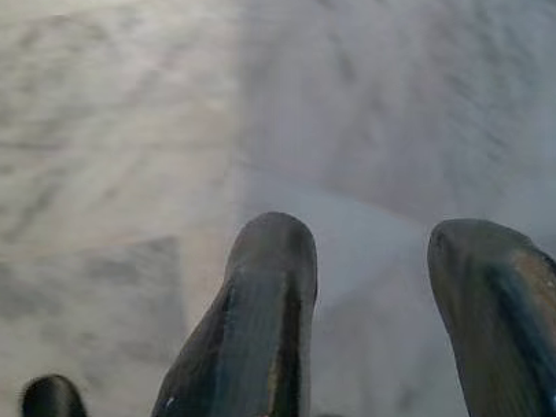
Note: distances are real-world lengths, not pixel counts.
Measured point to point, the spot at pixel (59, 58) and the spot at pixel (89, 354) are 37.9 cm apart.
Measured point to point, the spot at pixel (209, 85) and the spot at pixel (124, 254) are 23.2 cm apart.
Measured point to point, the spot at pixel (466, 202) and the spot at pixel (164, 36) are 43.1 cm apart.
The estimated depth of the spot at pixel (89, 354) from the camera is 66.1 cm.
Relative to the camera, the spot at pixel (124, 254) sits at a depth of 67.7 cm.
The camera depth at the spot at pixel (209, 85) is 70.3 cm.
